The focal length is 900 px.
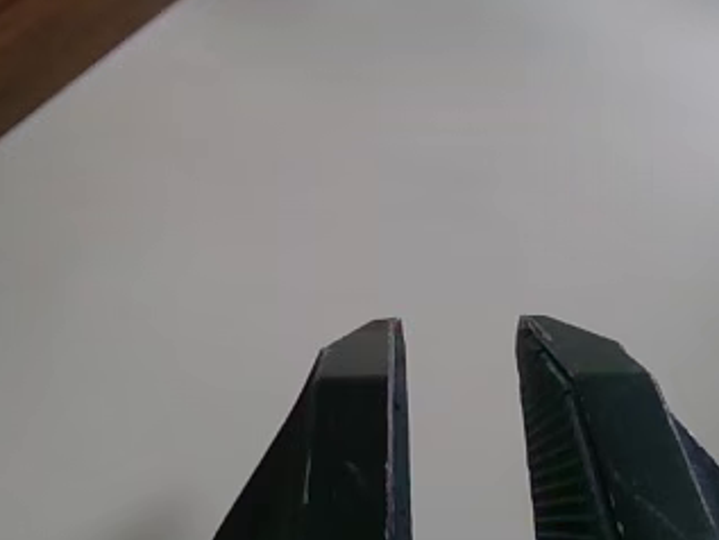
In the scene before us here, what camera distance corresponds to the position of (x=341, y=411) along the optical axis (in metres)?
0.077

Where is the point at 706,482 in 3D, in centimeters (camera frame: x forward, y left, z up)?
(6.8, -2.7, -1.6)

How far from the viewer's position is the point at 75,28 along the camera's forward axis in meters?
0.206

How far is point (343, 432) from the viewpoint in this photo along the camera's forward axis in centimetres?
7.4

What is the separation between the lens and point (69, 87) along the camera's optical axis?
21.5 cm

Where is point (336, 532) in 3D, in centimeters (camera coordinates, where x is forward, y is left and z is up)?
(6.6, 0.2, -1.9)

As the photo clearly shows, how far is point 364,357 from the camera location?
86 millimetres

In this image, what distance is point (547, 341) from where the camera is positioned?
0.089 m

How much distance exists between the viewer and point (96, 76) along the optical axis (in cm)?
21.8

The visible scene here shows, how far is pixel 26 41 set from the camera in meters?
0.194

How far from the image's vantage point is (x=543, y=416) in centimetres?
8.5
